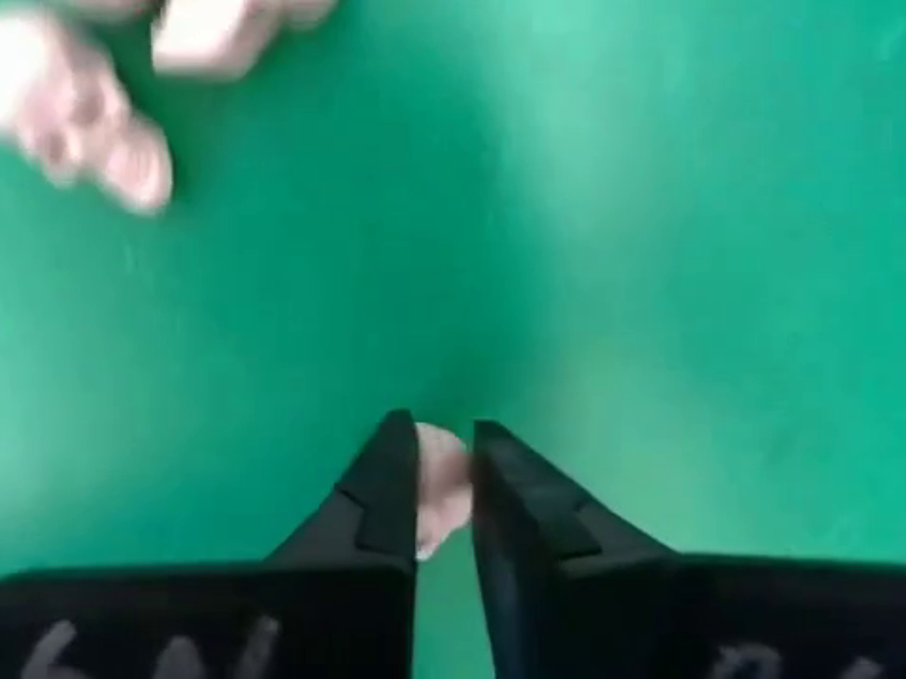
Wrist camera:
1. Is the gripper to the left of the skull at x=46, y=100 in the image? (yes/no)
No
